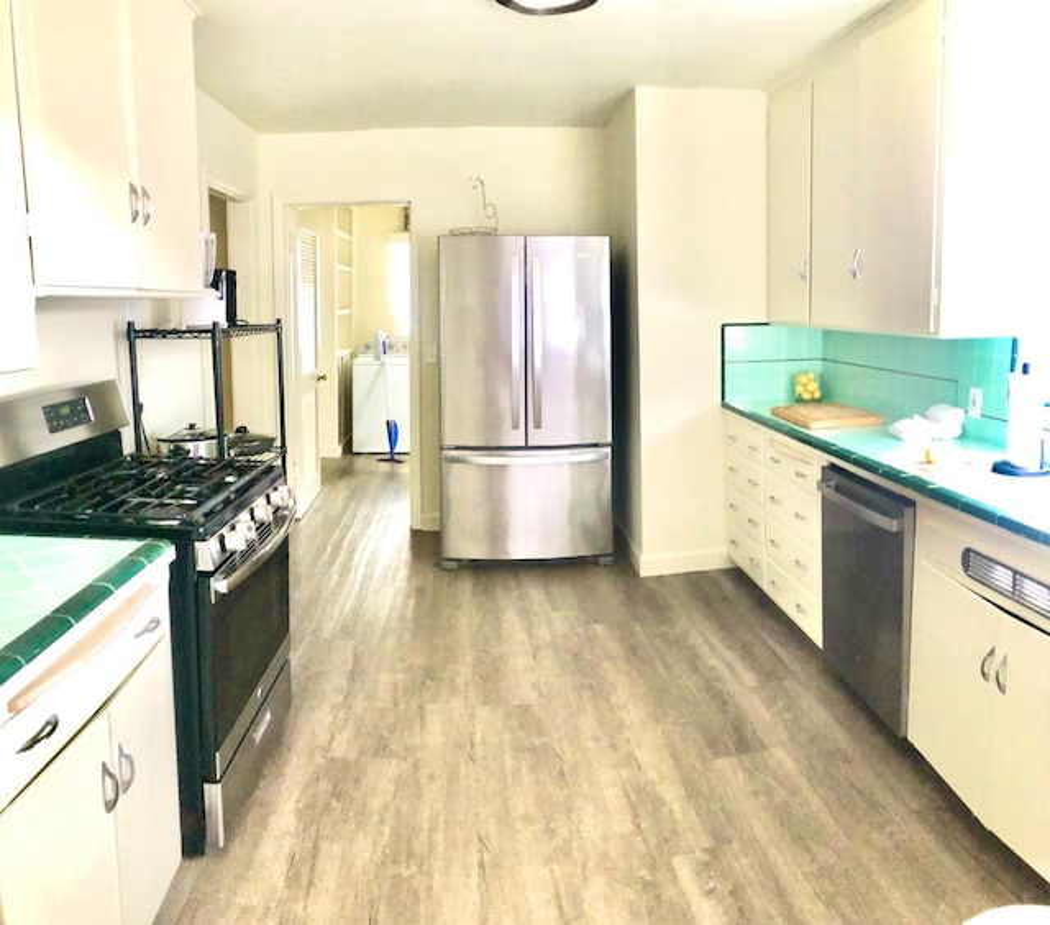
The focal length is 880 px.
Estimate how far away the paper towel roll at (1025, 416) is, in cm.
253.9
